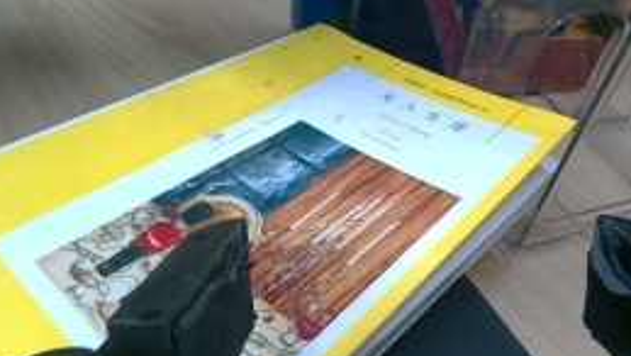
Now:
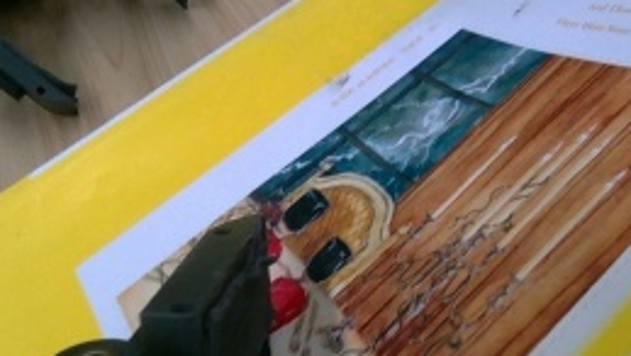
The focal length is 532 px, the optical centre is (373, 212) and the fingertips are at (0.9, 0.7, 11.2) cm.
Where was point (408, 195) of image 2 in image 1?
[272, 214]
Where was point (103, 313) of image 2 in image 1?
[23, 273]
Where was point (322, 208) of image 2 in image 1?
[210, 213]
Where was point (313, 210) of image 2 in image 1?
[203, 214]
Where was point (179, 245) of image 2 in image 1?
[92, 228]
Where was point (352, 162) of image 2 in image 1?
[229, 187]
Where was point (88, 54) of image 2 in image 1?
out of view
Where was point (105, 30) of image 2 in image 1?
out of view
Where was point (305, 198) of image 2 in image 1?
[197, 206]
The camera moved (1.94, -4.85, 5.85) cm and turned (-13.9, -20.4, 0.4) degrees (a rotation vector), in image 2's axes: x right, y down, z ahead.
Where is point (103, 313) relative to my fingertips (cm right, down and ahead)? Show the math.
In image 1: (23, 273)
Lens distortion: small
Without the rotation = (23, 273) rotated by (13.9, 20.4, -0.4) degrees = (251, 144)
Shift in y = 144 − 313 = -169 px
Pixels from centre = 144 − 212 = -68 px
Depth = (focal length × move down − pixels from centre × move ahead) ÷ shift = (532 × (-4.85) − (-68) × 5.85) ÷ (-169) = (-2580.2 − (-397.8)) ÷ (-169) = -2182.4 ÷ (-169) = 12.9 cm
Right of the camera = (x − centre x) × depth ÷ focal length = (103 − 373) × 12.9 ÷ 532 = -6.5 cm
Down from the camera = (y − centre y) × depth ÷ focal length = (313 − 212) × 12.9 ÷ 532 = 2.4 cm
Offset = (right, down, depth) − fingertips = (-6.5, 2.4, 12.9) − (0.9, 0.7, 11.2) = (-7.4, 1.7, 1.7) cm
If I closed now, would that point be between the fingertips? no
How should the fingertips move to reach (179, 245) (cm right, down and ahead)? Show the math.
In image 1: (92, 228)
Lens distortion: small
Without the rotation = (92, 228) rotated by (13.9, 20.4, -0.4) degrees = (301, 103)
Shift in y = 103 − 245 = -142 px
Pixels from centre = 103 − 212 = -109 px
Depth = (focal length × move down − pixels from centre × move ahead) ÷ shift = (532 × (-4.85) − (-109) × 5.85) ÷ (-142) = (-2580.2 − (-637.65)) ÷ (-142) = -1942.55 ÷ (-142) = 13.7 cm
Right of the camera = (x − centre x) × depth ÷ focal length = (179 − 373) × 13.7 ÷ 532 = -5.0 cm
Down from the camera = (y − centre y) × depth ÷ focal length = (245 − 212) × 13.7 ÷ 532 = 0.8 cm
Offset = (right, down, depth) − fingertips = (-5.0, 0.8, 13.7) − (0.9, 0.7, 11.2) = (-5.9, 0.1, 2.5) cm
If I closed now, would that point be between the fingertips? no
